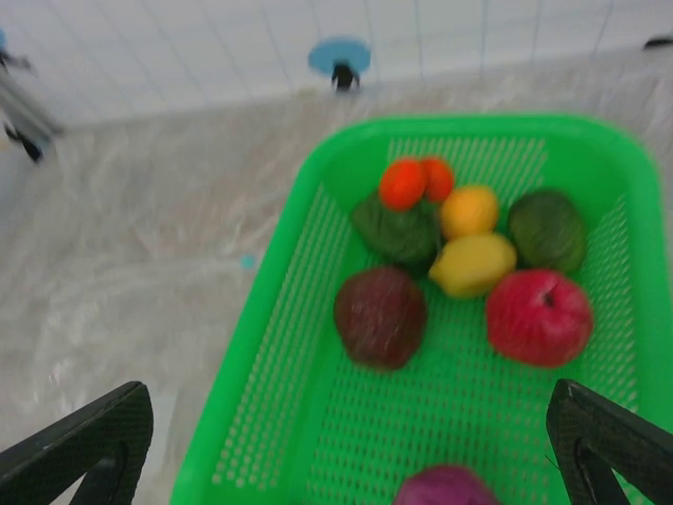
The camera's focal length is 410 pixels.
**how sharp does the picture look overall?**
a bit blurry

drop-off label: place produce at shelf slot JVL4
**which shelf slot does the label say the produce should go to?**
the produce should go to shelf slot JVL4.

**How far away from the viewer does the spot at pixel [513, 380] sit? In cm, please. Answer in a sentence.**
The spot at pixel [513, 380] sits about 31.3 centimetres away.

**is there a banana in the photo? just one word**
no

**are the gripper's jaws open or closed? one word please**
open

